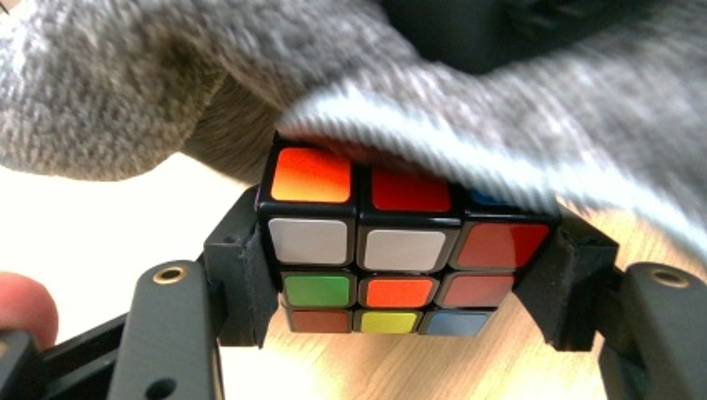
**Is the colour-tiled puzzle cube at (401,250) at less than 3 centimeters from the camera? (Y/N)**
N

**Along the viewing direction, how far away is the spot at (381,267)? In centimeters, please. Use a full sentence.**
The distance between the lens and the spot at (381,267) is 8.3 centimeters.

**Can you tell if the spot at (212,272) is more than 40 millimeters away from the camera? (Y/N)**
Y

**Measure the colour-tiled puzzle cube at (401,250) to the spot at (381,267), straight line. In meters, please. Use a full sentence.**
The vector from the colour-tiled puzzle cube at (401,250) to the spot at (381,267) has a length of 0.008 meters.

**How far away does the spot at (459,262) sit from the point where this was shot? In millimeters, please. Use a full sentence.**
In this image, the depth of the spot at (459,262) is roughly 82 millimeters.

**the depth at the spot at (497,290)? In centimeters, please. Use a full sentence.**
The distance from the camera to the spot at (497,290) is 9.2 centimeters.

